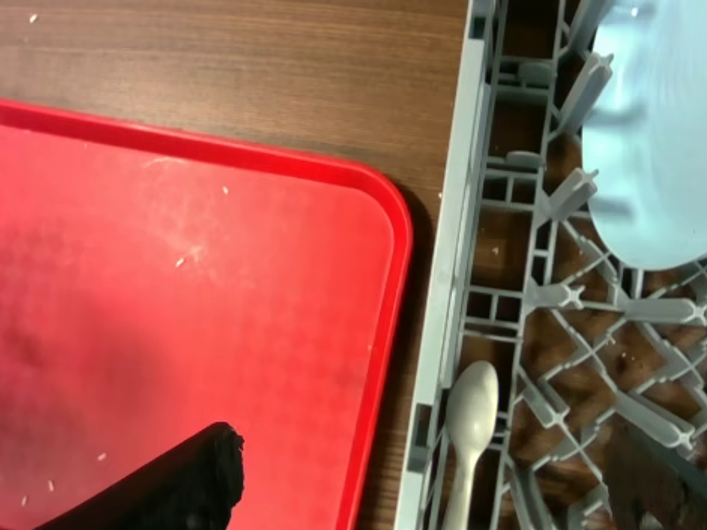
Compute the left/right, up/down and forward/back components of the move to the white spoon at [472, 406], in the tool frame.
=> 27mm right, 110mm down and 142mm forward
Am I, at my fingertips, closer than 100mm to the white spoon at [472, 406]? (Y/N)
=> N
